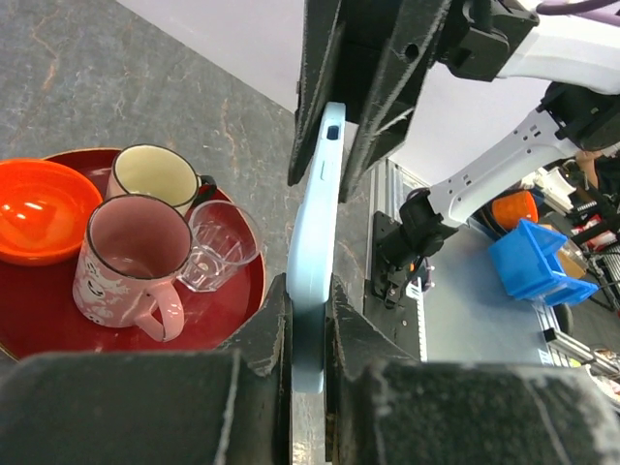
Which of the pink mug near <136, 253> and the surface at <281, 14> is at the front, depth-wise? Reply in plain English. Pretty sure it's the pink mug near <136, 253>.
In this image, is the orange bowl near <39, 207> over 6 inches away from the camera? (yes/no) Yes
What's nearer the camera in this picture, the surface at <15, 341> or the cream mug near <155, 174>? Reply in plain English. Closer: the surface at <15, 341>
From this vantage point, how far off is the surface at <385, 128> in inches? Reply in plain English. The depth is 8.4 inches.
